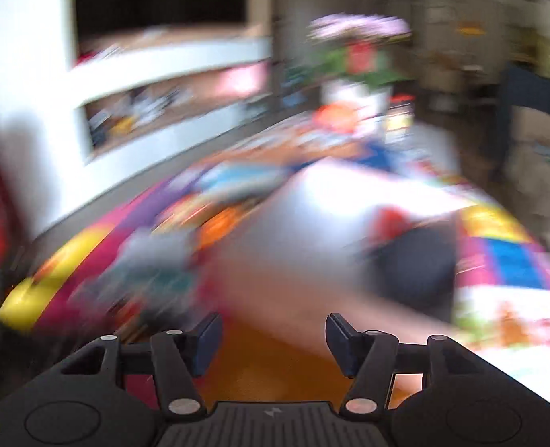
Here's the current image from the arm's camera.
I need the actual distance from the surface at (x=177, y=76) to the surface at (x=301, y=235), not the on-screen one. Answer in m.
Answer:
2.16
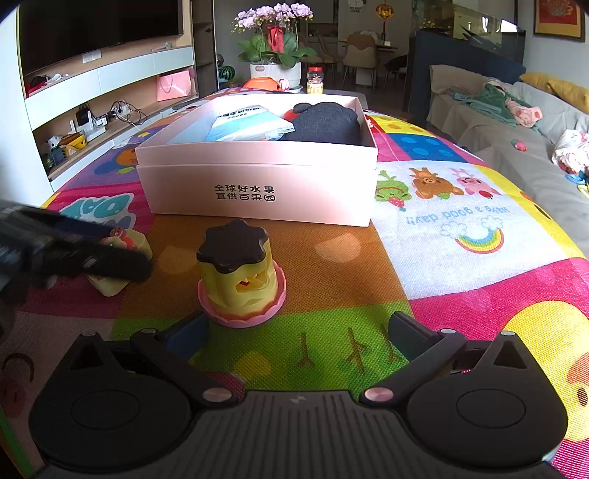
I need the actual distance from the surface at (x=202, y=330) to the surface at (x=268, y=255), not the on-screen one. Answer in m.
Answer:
0.05
